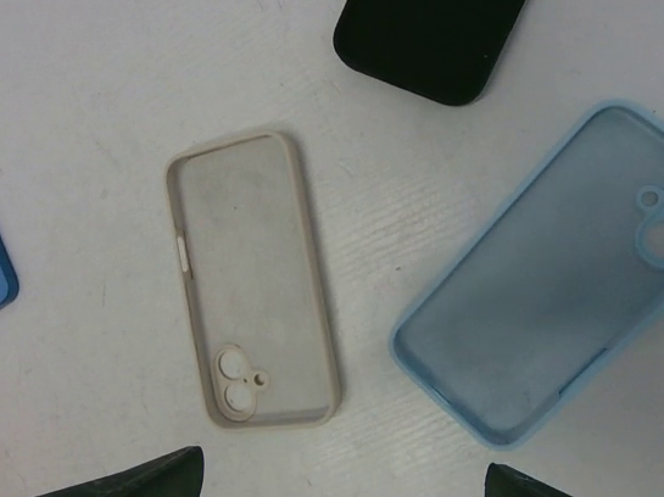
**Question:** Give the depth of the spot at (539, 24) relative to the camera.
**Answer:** About 18.2 centimeters

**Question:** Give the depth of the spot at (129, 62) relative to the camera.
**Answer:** About 24.1 centimeters

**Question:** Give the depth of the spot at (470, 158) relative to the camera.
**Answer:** About 20.3 centimeters

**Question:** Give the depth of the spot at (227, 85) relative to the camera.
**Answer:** About 22.8 centimeters

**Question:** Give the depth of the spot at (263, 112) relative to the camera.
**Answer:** About 22.6 centimeters

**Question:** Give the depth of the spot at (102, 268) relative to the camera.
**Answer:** About 28.0 centimeters

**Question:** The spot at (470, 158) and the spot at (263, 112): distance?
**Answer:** About 9.8 centimeters

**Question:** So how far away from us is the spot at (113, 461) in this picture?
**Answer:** About 31.8 centimeters

